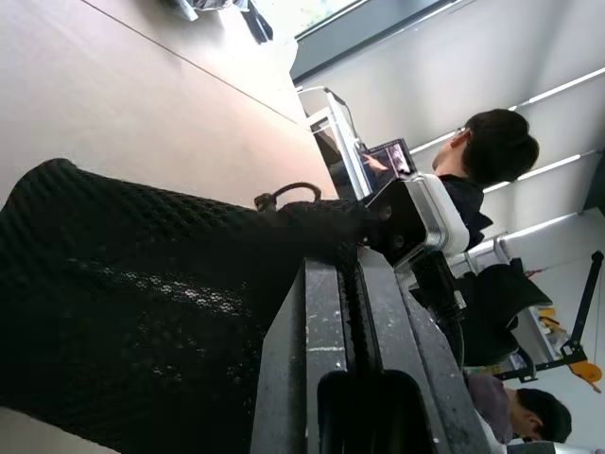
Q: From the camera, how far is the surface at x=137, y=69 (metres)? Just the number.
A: 0.279
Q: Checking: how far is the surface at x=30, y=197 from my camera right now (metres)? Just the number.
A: 0.111
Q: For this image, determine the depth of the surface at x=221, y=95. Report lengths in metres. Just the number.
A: 0.414
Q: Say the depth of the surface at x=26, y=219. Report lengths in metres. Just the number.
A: 0.108
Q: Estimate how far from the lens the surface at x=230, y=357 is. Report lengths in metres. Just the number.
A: 0.095
